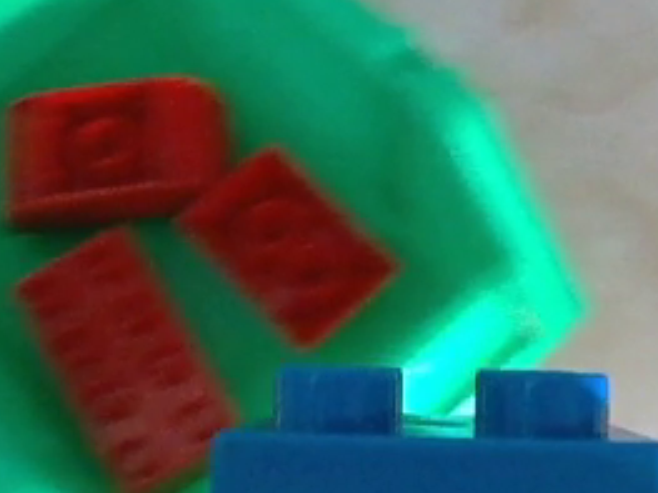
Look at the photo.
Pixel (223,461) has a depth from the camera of 6.5 centimetres.
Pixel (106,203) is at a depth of 26.0 centimetres.
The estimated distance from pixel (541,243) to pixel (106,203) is 11.3 centimetres.
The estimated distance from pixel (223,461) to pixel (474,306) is 15.7 centimetres.
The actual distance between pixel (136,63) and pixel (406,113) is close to 11.9 centimetres.
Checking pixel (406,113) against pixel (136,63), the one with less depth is pixel (406,113).
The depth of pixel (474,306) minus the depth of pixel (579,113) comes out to -6.3 centimetres.
